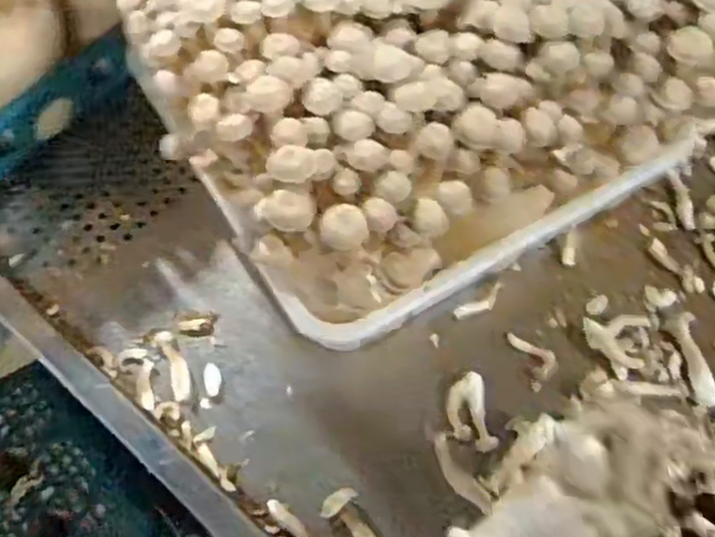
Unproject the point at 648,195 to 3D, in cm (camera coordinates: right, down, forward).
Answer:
(32.4, -8.1, 89.5)

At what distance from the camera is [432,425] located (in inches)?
28.99

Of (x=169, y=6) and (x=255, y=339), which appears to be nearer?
(x=169, y=6)

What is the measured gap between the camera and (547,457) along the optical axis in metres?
0.532

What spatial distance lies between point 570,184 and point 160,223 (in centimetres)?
45.3

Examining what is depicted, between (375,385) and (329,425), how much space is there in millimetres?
59

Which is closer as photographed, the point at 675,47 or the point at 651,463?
the point at 651,463

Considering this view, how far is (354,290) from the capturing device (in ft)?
1.740

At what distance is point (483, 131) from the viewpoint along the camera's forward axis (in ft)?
1.793

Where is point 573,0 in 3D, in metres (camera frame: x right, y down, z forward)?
(0.157, -0.196, 0.581)

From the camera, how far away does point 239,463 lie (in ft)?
2.369

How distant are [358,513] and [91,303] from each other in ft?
1.142

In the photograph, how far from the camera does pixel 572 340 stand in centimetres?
78.6

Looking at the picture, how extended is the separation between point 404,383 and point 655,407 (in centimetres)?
23.9

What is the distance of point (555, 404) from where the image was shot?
748 millimetres

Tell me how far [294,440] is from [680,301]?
407 millimetres

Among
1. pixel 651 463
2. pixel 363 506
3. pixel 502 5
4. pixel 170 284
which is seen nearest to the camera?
pixel 651 463

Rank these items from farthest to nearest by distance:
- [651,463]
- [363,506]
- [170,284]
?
[170,284]
[363,506]
[651,463]

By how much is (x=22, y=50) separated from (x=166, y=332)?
323 millimetres

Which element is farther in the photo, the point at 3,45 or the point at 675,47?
the point at 3,45

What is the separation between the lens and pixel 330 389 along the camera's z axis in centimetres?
75.8

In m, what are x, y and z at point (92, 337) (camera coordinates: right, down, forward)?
(-0.272, 0.071, 0.769)

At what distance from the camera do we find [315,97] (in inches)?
21.37
